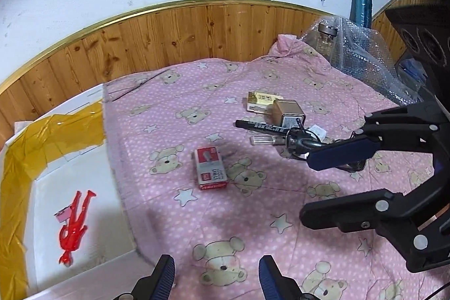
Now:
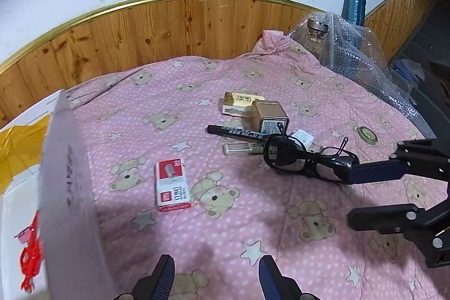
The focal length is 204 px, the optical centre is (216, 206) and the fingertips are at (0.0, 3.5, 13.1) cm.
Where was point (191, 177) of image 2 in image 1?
[225, 162]
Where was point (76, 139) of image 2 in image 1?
[115, 129]
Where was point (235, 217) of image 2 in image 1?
[264, 194]
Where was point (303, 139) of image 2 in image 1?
[317, 133]
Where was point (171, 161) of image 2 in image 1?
[208, 148]
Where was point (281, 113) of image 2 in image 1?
[299, 110]
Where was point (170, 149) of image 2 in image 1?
[204, 140]
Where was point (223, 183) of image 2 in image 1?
[252, 167]
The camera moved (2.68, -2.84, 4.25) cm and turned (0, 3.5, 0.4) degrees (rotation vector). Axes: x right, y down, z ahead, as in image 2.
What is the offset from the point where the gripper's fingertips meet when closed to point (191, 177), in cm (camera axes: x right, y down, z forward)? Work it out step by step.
Same point in image 1: (225, 162)
Lens distortion: too large to triangulate
Depth ≈ 26.0 cm
Right of the camera = (x - centre x) × depth / focal length = (191 - 216) × 26.0 / 204 = -3.2 cm
Down from the camera = (y - centre y) × depth / focal length = (177 - 206) × 26.0 / 204 = -3.7 cm
From the fingertips = (right, down, depth) - fingertips = (-3.2, -3.7, 26.0) - (0.0, 3.5, 13.1) = (-3.2, -7.2, 12.9) cm
Is that point where the fingertips would close? no
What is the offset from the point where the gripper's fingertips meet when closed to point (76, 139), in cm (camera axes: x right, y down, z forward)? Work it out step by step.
Same point in image 1: (115, 129)
Lens distortion: too large to triangulate
Depth ≈ 23.7 cm
Right of the camera ≈ -20.6 cm
Down from the camera ≈ -10.1 cm
From the fingertips = (right, down, depth) - fingertips = (-20.6, -10.1, 23.7) - (0.0, 3.5, 13.1) = (-20.6, -13.6, 10.6) cm
Is that point where the fingertips would close? no
